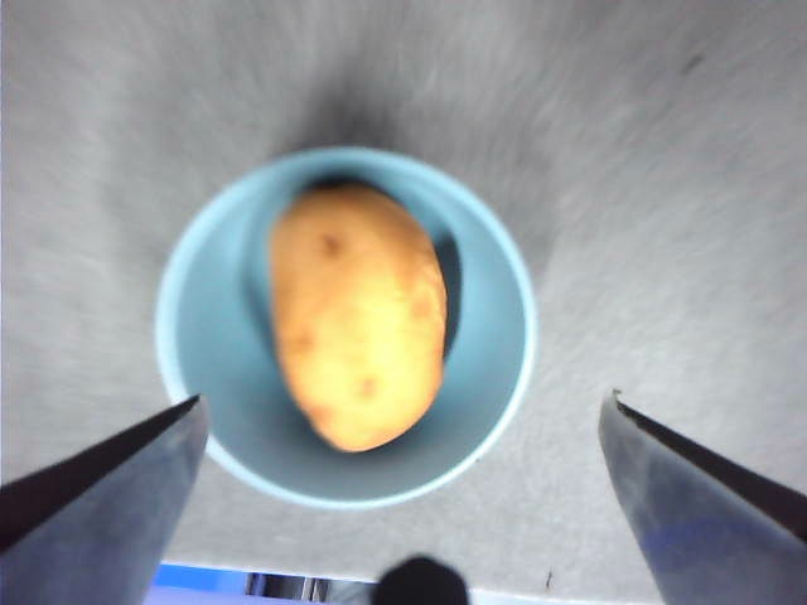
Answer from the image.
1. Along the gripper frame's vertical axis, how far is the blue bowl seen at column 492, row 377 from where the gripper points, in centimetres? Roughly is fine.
Down by 3 cm.
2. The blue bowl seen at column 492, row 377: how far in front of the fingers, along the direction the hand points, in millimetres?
68 mm.
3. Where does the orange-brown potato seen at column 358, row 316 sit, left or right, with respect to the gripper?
Left.
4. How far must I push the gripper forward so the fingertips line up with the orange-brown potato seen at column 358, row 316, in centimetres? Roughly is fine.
5 cm.
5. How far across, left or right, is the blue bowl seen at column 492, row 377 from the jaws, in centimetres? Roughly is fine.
Right by 3 cm.
